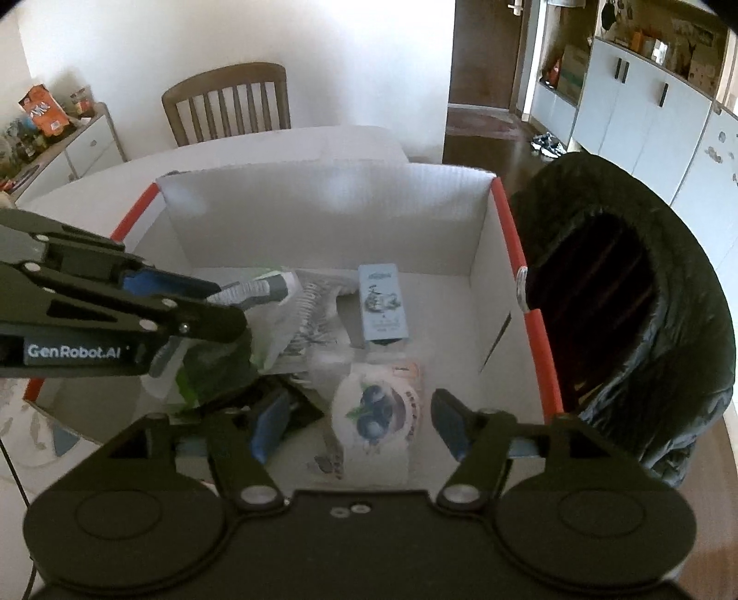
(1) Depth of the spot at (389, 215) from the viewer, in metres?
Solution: ~0.260 metres.
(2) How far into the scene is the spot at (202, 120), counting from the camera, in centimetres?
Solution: ~100.1 centimetres.
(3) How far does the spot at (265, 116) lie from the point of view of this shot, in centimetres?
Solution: ~101.8 centimetres.
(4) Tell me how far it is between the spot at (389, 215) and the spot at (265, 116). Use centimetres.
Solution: ~103.8 centimetres.
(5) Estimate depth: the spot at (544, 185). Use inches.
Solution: ~19.8 inches.
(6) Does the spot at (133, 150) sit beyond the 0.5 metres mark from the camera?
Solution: Yes.
